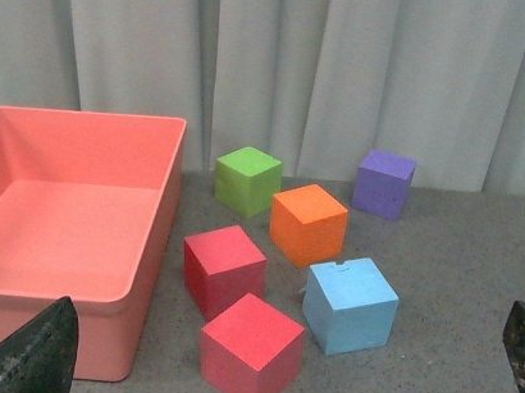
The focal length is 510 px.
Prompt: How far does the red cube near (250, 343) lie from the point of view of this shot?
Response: 388 mm

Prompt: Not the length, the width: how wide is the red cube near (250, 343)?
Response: 83 mm

